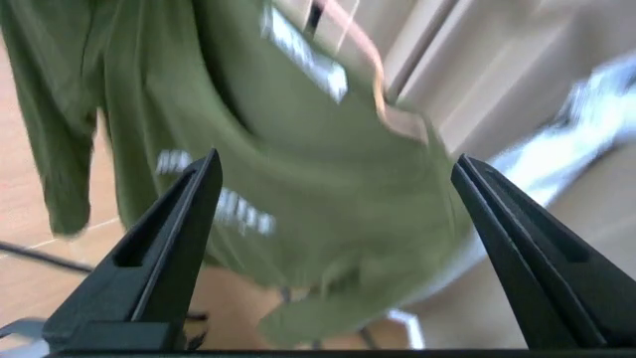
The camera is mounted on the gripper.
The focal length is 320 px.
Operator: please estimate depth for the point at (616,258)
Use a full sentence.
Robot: The point at (616,258) has a depth from the camera of 57.4 centimeters.
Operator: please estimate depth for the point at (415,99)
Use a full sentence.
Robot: The point at (415,99) has a depth from the camera of 77.0 centimeters.
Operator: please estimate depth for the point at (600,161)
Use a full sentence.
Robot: The point at (600,161) has a depth from the camera of 53.8 centimeters.
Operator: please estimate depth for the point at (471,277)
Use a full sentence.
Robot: The point at (471,277) has a depth from the camera of 87.7 centimeters.
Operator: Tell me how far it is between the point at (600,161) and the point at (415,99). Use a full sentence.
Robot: Taking depth into account, the point at (600,161) and the point at (415,99) are 37.2 centimeters apart.
